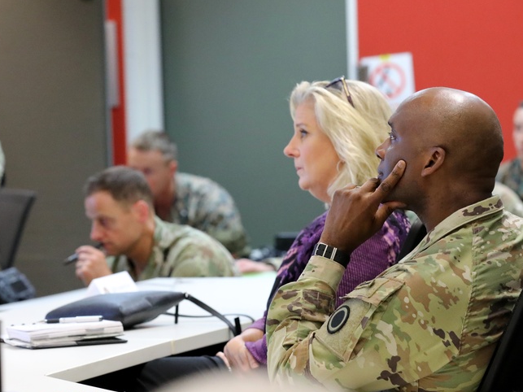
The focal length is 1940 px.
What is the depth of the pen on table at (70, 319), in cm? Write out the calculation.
Edge pixels: (45, 320), (102, 318)
Physical span ≈ 15.0 cm
Apparent span = sqrt((102 - 45)^2 + (320 - 318)^2) = 57 px
Distance from the camera = focal length * physical span / apparent span = 1940 * 15.0 / 57 = 510.5 cm
